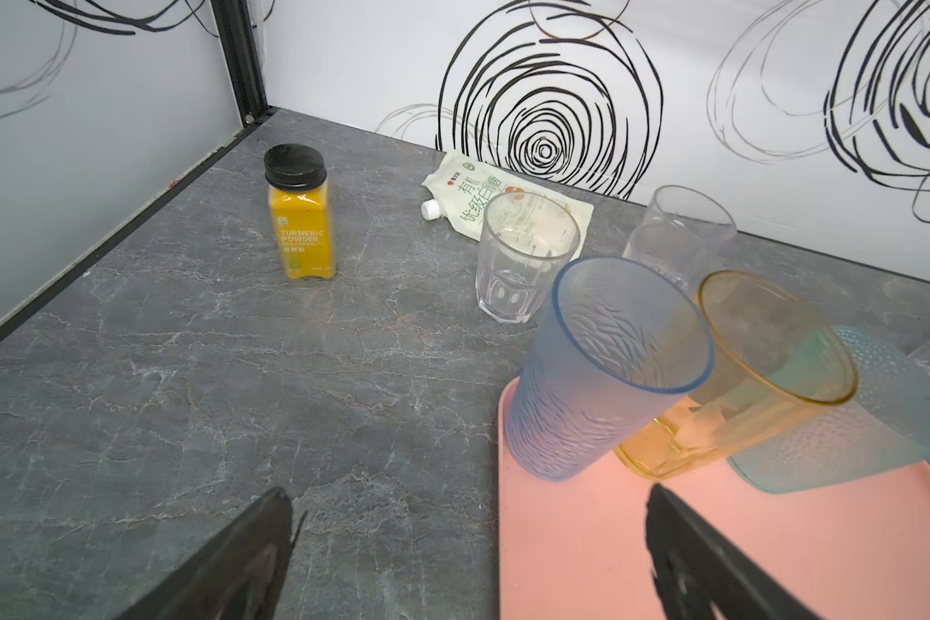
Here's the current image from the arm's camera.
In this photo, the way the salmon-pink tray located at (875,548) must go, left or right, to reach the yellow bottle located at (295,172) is left.
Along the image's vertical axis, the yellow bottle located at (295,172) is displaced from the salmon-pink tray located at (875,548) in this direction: up.
